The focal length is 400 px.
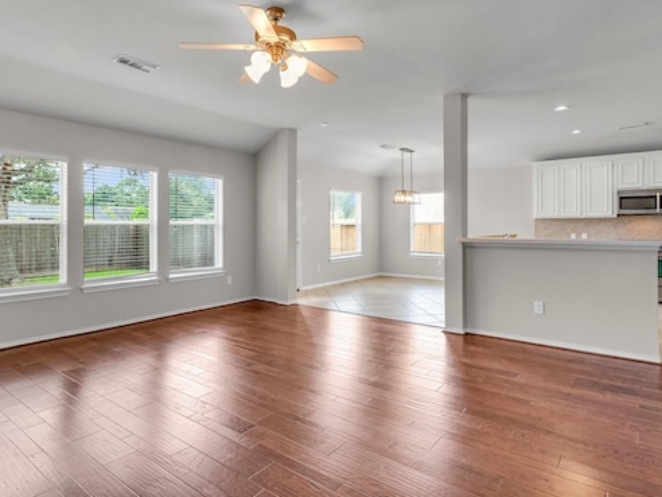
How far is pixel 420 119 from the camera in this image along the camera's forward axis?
5420 mm

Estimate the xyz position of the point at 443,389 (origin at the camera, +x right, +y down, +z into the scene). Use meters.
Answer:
(0.84, 1.05, 3.02)

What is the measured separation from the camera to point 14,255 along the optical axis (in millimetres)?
4235

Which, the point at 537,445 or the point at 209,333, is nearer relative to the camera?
the point at 537,445

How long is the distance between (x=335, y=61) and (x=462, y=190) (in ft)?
6.55

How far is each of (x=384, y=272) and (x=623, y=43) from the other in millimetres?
7180

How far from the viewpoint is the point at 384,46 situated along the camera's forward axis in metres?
3.15

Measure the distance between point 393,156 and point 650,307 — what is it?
5.71 meters

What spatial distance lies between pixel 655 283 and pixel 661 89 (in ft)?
7.01

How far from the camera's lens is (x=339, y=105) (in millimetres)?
4815

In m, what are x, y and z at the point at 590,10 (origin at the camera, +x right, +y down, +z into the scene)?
(1.69, -1.56, 2.54)

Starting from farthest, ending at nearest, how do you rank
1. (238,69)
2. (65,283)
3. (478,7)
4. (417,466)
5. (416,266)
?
(416,266)
(65,283)
(238,69)
(478,7)
(417,466)

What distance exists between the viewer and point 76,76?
3826 mm

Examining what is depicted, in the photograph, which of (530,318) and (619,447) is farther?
(530,318)

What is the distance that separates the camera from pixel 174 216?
570cm

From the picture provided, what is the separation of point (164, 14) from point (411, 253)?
750cm

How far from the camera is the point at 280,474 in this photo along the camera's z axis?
2029 mm

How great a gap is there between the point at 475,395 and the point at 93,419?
2.56 m

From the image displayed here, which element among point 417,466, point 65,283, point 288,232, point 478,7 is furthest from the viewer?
point 288,232

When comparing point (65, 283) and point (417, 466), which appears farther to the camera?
point (65, 283)

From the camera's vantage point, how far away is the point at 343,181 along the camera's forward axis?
28.3ft

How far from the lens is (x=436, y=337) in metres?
4.42

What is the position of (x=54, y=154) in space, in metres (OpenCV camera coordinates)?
(-3.02, -1.04, 4.42)
